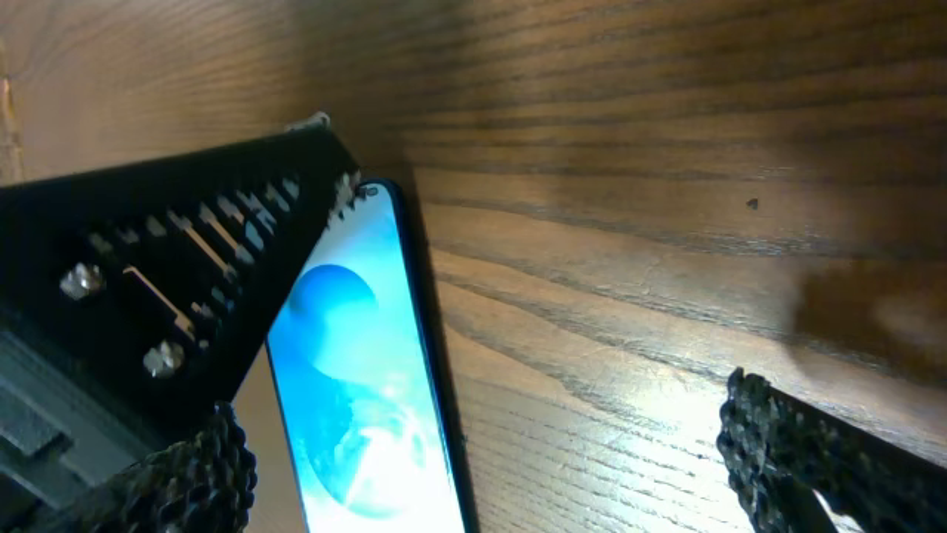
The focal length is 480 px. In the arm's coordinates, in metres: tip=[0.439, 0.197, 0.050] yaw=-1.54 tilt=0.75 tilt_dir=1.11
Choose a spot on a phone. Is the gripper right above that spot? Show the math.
Phone: at (357, 363)
Spot straight below the gripper: (596, 370)
Offset right in the image ≈ -0.099 m
Offset up in the image ≈ -0.016 m
Image right, in the arm's axes = (cos(yaw), sin(yaw)) = (cos(-1.54), sin(-1.54)) = (0.031, -1.000)
Image up, in the arm's axes = (-sin(yaw), cos(yaw)) = (1.000, 0.031)
Move = offset right × image right + offset up × image up = -0.099 × (0.031, -1.000) + (-0.016) × (1.000, 0.031) = (-0.019, 0.099) m
Goal = tip + move = (0.439, 0.197) + (-0.019, 0.099) = (0.420, 0.296) m
Distance to move = √((-0.019)² + 0.099²) = 0.101 m
Lined up (within 0.02 m)? 0.101 ≥ 0.02, so no
